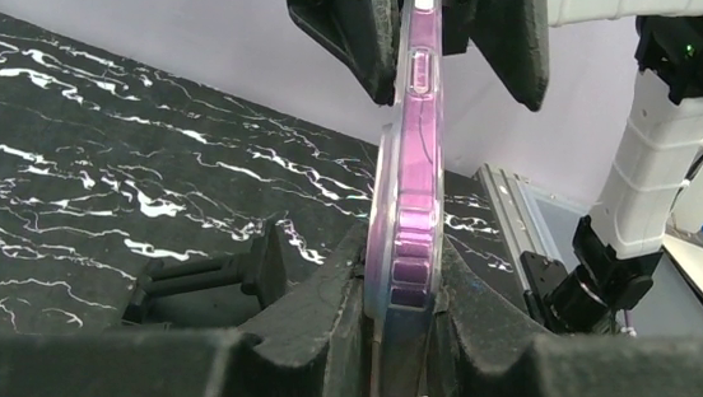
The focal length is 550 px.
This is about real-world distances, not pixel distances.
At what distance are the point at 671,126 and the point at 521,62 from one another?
32.6 cm

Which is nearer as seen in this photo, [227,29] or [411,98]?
[411,98]

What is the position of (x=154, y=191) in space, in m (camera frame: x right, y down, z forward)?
(-0.182, -0.007, 0.535)

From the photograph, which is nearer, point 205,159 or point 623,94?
point 205,159

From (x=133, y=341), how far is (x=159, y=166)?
55.9 centimetres

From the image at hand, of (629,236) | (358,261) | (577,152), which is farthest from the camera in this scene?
(577,152)

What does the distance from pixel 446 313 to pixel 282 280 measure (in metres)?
0.362

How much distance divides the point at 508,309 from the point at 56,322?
1.306 feet

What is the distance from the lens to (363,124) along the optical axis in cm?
77.1

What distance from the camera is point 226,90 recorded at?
2.407ft

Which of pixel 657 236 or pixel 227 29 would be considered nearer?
pixel 657 236

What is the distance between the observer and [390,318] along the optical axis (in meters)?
0.097

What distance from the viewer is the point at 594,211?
557 mm

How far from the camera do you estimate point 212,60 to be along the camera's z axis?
2.356 feet

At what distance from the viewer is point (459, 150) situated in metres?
0.835

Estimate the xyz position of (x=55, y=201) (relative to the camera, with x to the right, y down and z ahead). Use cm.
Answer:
(-24.4, 0.2, 48.2)

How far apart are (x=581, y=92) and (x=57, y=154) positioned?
67.3 cm

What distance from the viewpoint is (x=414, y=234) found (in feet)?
0.310

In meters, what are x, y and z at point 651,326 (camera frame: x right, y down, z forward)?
(0.406, 0.174, 0.716)

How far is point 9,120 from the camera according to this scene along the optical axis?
1.731ft

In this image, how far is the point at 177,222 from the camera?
20.47 inches

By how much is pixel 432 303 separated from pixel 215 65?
2.224 feet

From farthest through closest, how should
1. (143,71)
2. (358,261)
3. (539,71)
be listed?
(143,71), (539,71), (358,261)
